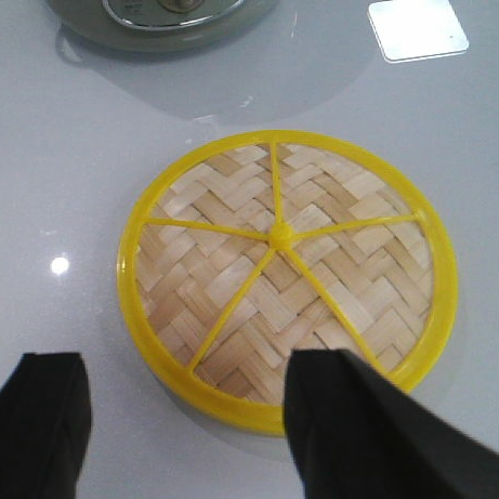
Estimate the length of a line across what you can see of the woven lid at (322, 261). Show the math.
True span: about 21.5 cm
Edge pixels: (130, 328), (438, 222)
Span in pixels = sqrt((438 - 130)^2 + (328 - 222)^2) = 326 px
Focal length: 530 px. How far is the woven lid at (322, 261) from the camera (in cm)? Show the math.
Distance from the camera = focal length * true span / span in pixels = 530 * 21.5 / 326 = 35.0 cm
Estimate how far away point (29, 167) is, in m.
0.441
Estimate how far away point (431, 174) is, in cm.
39.8
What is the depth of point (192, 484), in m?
0.313
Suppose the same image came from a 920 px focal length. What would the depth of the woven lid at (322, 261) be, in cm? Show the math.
Distance from the camera = focal length * true span / span in pixels = 920 * 21.5 / 326 = 60.7 cm
